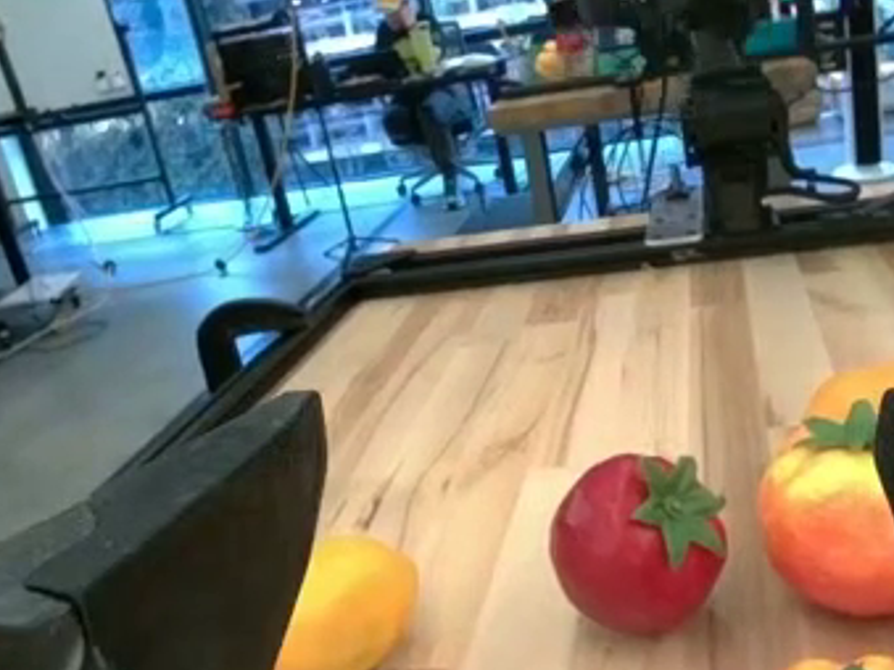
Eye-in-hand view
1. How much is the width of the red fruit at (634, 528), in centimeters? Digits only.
6.6
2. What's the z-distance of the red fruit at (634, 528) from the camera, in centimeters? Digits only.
31.3
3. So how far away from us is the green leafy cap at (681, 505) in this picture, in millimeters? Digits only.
323
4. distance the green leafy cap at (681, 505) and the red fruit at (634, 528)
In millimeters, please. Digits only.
23
